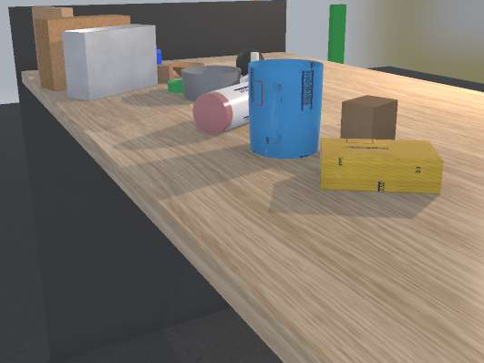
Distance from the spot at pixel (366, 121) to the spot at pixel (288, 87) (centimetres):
11.8
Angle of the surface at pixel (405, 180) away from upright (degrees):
0
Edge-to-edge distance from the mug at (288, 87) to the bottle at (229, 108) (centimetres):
4.7
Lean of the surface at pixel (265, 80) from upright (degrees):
0
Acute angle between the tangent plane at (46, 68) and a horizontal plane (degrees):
90
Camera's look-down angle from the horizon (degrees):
20
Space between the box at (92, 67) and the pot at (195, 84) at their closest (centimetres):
11.6
